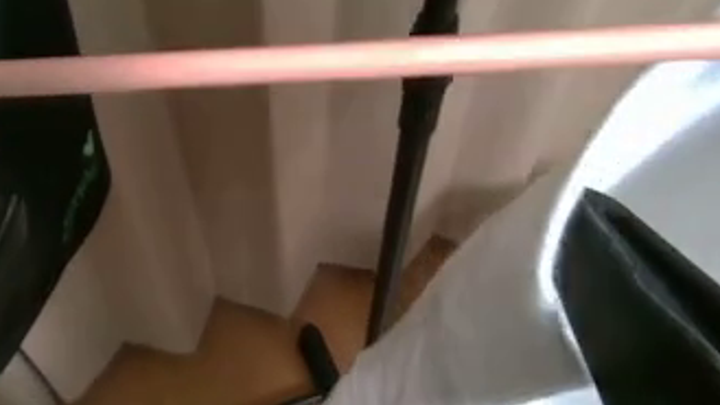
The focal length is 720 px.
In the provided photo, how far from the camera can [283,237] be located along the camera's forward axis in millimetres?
1048

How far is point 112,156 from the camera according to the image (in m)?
0.76

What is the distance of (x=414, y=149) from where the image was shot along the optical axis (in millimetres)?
556

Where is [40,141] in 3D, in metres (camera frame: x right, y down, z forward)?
(-0.220, -0.043, 0.464)

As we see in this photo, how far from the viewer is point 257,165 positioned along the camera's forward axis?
0.92 metres

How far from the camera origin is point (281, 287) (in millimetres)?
1154

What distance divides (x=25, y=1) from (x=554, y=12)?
0.60m

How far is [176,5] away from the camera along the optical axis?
71.0 cm

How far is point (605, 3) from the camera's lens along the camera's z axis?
85.8 centimetres

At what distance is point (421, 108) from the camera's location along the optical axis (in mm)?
519

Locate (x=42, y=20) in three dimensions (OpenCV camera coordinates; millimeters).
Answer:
(-205, -119, 439)

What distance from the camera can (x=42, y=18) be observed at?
0.44 meters

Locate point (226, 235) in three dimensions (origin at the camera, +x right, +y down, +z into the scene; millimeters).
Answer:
(-201, 48, 1052)
